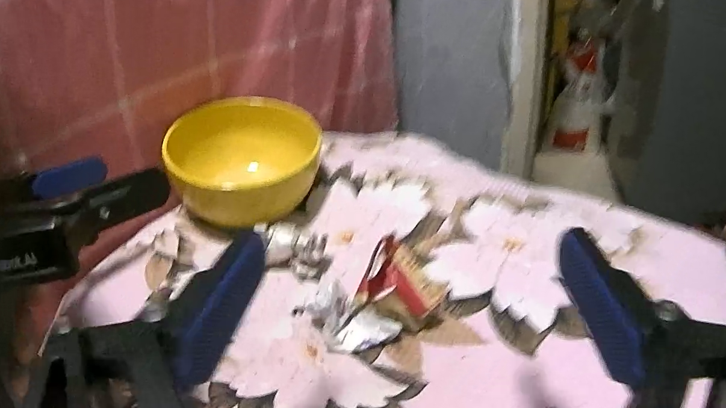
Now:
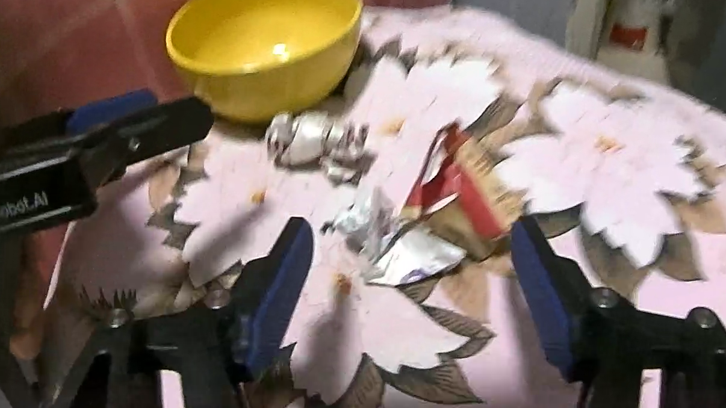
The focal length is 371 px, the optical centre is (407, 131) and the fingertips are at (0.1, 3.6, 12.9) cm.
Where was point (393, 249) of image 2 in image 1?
[348, 325]
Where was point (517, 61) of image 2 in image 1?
[444, 184]
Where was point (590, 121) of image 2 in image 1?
[499, 228]
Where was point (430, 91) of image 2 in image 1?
[375, 209]
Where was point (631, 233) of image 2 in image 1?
[532, 308]
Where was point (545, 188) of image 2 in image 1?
[463, 280]
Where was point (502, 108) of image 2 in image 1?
[431, 221]
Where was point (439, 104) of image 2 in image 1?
[382, 219]
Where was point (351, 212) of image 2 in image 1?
[316, 297]
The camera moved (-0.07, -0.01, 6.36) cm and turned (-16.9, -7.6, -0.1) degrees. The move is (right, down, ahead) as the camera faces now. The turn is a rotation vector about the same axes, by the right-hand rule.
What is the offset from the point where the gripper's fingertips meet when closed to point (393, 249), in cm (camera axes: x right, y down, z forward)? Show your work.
Same point in image 1: (348, 325)
Lens distortion: too large to triangulate
Estimated depth ≈ 16.3 cm
Right of the camera ≈ -0.7 cm
Down from the camera ≈ 5.4 cm
From the fingertips = (right, down, depth) − fingertips = (-0.7, 5.4, 16.3) − (0.1, 3.6, 12.9) = (-0.8, 1.8, 3.4) cm
Is that point where the fingertips would close? no
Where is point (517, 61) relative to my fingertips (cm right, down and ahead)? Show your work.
Same point in image 1: (444, 184)
Lens distortion: too large to triangulate
Estimated depth ≈ 23.1 cm
Right of the camera ≈ 7.2 cm
Down from the camera ≈ -4.6 cm
From the fingertips = (right, down, depth) − fingertips = (7.2, -4.6, 23.1) − (0.1, 3.6, 12.9) = (7.1, -8.2, 10.2) cm
Is that point where the fingertips would close? no
